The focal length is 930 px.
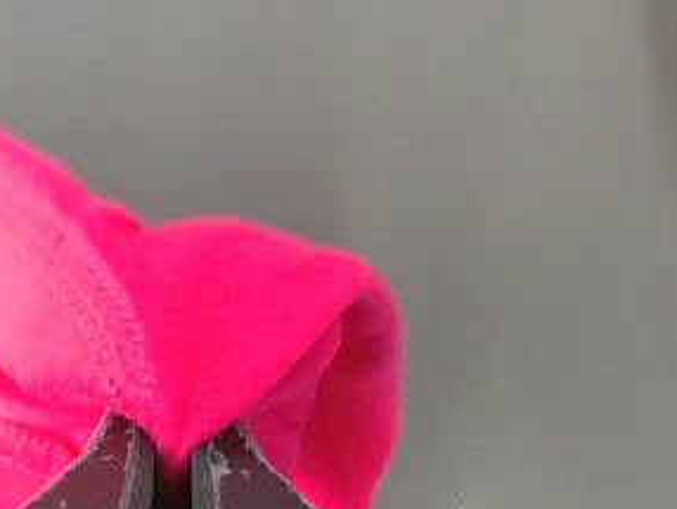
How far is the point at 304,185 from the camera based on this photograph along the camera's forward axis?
50.1cm

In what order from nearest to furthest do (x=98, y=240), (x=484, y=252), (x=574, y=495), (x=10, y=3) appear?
(x=98, y=240), (x=574, y=495), (x=484, y=252), (x=10, y=3)

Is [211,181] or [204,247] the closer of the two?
[204,247]

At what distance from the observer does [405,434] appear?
17.68 inches

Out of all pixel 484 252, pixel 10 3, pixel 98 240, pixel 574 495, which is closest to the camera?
pixel 98 240

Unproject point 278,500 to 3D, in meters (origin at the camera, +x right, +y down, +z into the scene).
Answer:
(-0.006, 0.025, 0.094)

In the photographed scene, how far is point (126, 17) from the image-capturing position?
55.9 cm

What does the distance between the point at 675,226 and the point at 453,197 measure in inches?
4.07

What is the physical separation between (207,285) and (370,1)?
421 millimetres

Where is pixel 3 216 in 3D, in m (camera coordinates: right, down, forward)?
(-0.054, -0.006, 0.143)

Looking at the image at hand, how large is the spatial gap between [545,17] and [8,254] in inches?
16.45

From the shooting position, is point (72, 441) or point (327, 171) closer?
point (72, 441)

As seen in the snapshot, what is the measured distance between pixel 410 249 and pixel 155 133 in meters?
0.16

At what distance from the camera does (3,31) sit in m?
0.57

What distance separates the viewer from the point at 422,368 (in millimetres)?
458

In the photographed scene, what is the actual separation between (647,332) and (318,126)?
19.5 cm

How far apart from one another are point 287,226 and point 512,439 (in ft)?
0.51

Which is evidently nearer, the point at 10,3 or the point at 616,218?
the point at 616,218

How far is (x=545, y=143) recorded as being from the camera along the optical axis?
19.12 inches

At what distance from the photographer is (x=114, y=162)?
527 millimetres

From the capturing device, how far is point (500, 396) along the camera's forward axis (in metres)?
0.45

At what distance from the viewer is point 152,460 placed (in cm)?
10.5

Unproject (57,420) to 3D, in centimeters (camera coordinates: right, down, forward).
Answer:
(-4.5, 2.6, 14.3)
